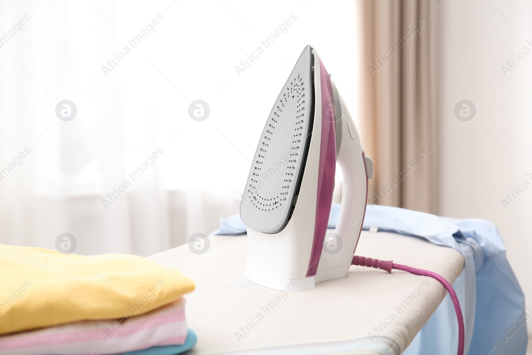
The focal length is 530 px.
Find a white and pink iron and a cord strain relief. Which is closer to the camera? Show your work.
White and pink iron: pixel (304, 184), depth ~ 59.2 cm
Cord strain relief: pixel (373, 263), depth ~ 66.9 cm
Compare the depths: 59.2 < 66.9
Answer: white and pink iron
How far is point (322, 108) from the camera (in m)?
0.60
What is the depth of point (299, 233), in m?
0.59
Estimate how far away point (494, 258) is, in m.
0.86
